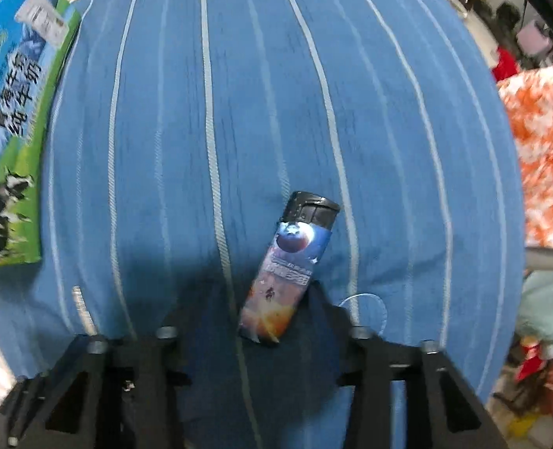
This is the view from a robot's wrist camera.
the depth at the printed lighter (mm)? About 110 millimetres.
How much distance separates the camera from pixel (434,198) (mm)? It's 126 millimetres away.
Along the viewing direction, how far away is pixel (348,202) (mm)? Roughly 123 millimetres.
